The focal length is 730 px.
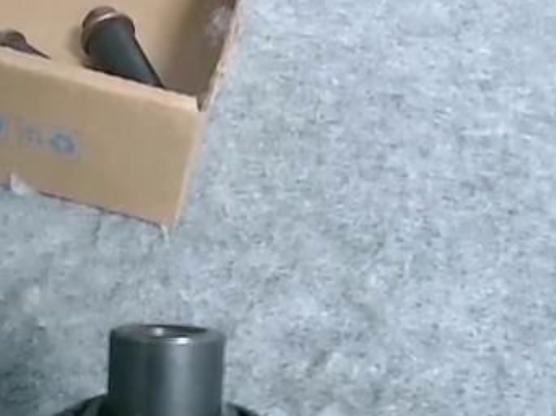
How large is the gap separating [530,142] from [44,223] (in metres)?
0.190

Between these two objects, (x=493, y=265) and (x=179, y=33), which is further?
(x=179, y=33)

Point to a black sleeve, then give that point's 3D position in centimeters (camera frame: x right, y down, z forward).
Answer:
[165, 387], at (-1.7, 2.8, 11.0)

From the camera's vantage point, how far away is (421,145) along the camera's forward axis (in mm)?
287

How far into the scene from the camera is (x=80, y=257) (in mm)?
217

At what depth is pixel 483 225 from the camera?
0.871 ft

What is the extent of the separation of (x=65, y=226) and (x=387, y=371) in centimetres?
10.7

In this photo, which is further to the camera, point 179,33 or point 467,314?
point 179,33

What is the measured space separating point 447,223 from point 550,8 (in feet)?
0.529

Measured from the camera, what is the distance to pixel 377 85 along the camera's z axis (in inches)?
12.03

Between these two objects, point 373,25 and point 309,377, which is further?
point 373,25

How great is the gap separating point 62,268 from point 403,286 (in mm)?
107

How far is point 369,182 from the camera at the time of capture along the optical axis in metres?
0.267

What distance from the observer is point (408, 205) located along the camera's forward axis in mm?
264

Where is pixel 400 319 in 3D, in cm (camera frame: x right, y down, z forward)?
(3.8, 3.5, 22.9)

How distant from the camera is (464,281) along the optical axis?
0.246 meters

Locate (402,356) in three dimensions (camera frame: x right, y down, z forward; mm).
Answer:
(37, 44, 220)

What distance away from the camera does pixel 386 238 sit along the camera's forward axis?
0.251 meters
